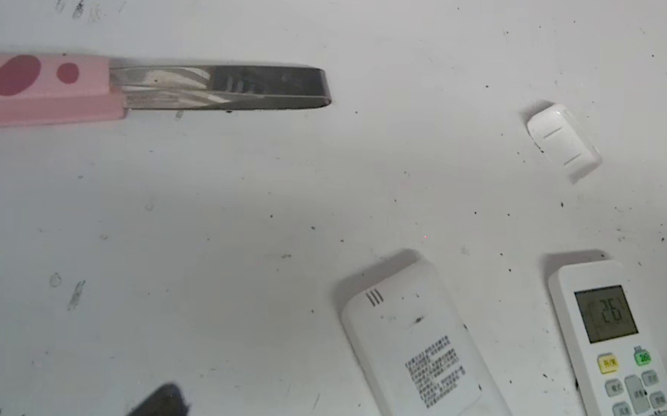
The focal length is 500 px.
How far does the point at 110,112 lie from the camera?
276mm

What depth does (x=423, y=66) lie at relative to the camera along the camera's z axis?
0.345m

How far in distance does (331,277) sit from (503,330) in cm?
10.0

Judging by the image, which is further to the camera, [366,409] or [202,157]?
[202,157]

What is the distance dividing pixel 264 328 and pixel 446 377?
0.290 feet

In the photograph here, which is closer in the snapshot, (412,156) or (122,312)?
(122,312)

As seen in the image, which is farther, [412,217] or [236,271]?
[412,217]

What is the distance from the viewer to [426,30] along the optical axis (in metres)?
0.360

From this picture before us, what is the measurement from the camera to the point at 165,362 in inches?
9.65

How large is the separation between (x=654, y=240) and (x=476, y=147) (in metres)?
0.145

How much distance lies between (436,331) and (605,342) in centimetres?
10.3

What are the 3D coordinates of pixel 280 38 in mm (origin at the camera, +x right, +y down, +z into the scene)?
(-33, -104, 327)

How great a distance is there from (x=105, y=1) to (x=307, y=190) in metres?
0.158

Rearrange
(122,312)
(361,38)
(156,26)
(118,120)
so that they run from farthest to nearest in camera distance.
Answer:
(361,38)
(156,26)
(118,120)
(122,312)

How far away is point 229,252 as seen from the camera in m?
0.268

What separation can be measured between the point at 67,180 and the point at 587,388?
0.912 ft

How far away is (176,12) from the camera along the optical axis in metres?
0.317

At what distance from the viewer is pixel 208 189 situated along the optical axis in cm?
27.8

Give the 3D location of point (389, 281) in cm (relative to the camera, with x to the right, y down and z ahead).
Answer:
(3.0, 3.3, 26.2)

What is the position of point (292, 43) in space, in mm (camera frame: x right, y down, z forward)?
(-26, -102, 328)

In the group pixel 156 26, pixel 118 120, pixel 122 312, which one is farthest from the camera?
pixel 156 26

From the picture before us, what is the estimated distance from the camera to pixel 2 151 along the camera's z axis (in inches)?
10.45

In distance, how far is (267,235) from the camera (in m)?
0.275
